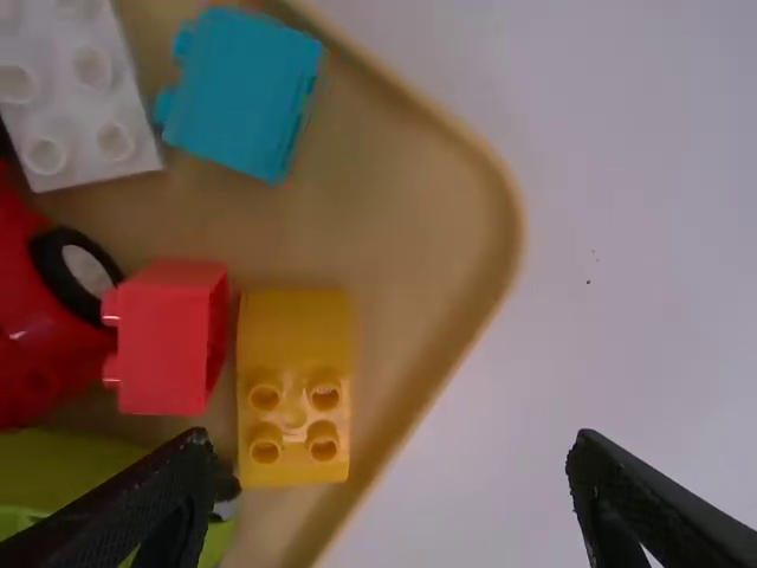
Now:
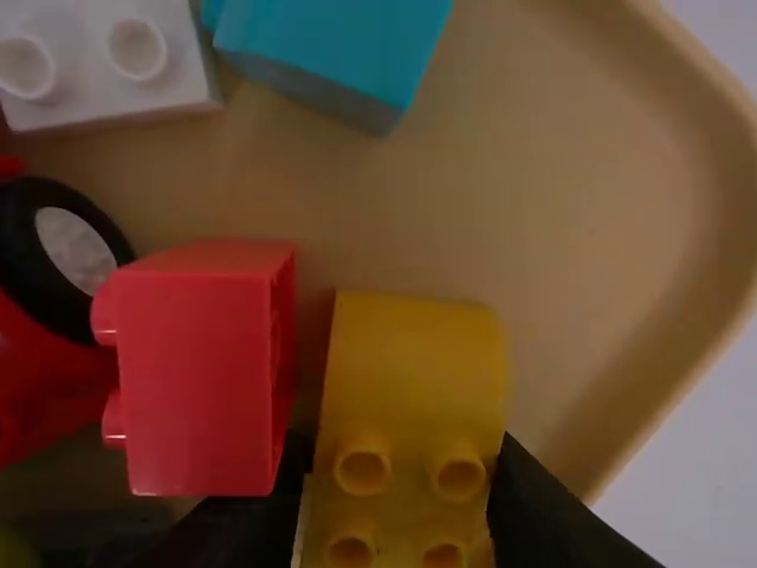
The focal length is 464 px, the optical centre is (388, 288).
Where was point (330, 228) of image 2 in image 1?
[246, 244]
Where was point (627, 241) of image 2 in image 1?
[440, 245]
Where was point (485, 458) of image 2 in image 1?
[341, 386]
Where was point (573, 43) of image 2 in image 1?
[394, 124]
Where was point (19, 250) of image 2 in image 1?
[55, 270]
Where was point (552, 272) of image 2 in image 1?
[394, 267]
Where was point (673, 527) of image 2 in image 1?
[491, 430]
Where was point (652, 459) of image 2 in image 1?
[473, 386]
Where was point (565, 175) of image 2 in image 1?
[397, 205]
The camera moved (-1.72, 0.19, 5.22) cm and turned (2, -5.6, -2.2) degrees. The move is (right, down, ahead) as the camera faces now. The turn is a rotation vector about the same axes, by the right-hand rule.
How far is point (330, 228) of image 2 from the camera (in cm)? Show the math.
Match in image 1: (246, 244)
Lens distortion: small
Corrected for the turn = (246, 244) rotated by (-2, 5.6, 2.2) degrees = (296, 257)
Parallax in x = 296 − 330 = -34 px
Pixels from centre = 296 − 388 = -92 px
Depth = (focal length × move right − pixels from centre × move ahead) / parallax = (464 × (-1.72) − (-92) × 5.22) / (-34) = (-798.08 − (-480.24)) / (-34) = -317.84 / (-34) = 9.3 cm
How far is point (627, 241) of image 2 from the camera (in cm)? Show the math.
Match in image 1: (440, 245)
Lens distortion: small
Corrected for the turn = (440, 245) rotated by (-2, 5.6, 2.2) degrees = (488, 264)
Parallax in x = 488 − 627 = -139 px
Pixels from centre = 488 − 388 = 100 px
Depth = (focal length × move right − pixels from centre × move ahead) / parallax = (464 × (-1.72) − 100 × 5.22) / (-139) = (-798.08 − 522) / (-139) = -1320.08 / (-139) = 9.5 cm
